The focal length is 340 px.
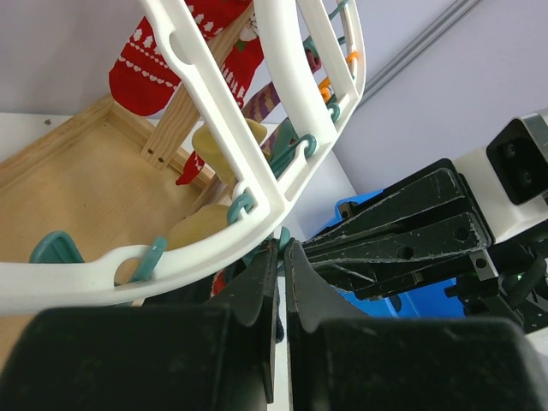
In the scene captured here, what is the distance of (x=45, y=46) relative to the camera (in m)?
0.433

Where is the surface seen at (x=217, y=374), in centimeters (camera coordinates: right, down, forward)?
(-0.6, 1.7, 3.3)

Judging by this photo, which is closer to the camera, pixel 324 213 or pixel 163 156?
pixel 163 156

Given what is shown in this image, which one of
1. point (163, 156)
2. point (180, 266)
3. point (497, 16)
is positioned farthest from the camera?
point (497, 16)

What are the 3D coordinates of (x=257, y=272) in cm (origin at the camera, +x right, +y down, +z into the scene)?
(-0.6, 2.1, 10.3)

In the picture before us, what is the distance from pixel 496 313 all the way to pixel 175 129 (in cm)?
47.5

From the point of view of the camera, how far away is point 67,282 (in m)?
0.087

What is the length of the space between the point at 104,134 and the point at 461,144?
762mm

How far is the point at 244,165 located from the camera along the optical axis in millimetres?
130

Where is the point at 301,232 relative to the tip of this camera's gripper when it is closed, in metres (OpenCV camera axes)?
(0.051, 0.040, 0.601)

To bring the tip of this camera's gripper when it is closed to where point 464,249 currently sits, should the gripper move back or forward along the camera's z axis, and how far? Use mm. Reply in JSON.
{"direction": "forward", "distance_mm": 40}

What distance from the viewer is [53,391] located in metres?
0.030

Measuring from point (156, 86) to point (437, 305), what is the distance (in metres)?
0.787

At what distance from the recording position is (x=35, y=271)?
85 millimetres

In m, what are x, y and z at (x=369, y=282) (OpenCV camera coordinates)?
(0.064, 0.054, 0.236)

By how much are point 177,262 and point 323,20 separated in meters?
0.203

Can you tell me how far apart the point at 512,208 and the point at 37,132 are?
1.962 feet

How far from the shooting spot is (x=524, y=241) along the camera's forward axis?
0.257 meters

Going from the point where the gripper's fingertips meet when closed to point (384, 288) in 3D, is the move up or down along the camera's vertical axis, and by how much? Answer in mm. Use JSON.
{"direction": "down", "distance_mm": 38}

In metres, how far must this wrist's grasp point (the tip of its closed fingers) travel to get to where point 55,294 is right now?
0.087

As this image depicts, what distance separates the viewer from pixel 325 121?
0.187m

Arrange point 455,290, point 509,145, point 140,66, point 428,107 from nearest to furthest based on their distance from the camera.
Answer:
1. point 509,145
2. point 455,290
3. point 140,66
4. point 428,107

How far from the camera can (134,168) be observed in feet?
1.842

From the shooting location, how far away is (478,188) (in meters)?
0.206

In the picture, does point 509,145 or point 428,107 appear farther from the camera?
point 428,107

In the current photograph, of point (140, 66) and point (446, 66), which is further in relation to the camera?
point (446, 66)

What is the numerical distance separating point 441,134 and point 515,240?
0.629m
